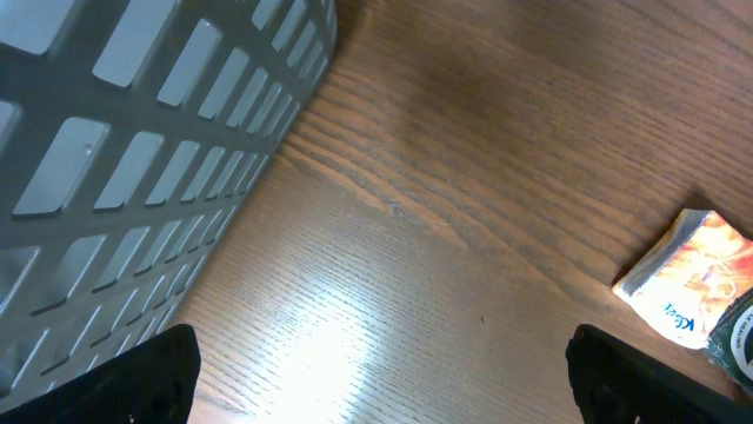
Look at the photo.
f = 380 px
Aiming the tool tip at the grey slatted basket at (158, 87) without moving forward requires 67 mm left and 56 mm up.
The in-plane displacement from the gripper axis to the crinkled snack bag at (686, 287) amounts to 188 mm right and 71 mm down.
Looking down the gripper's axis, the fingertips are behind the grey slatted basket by 50 mm.
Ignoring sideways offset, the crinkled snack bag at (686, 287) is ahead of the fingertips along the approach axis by 117 mm.
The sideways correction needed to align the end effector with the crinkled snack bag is 188 mm right.
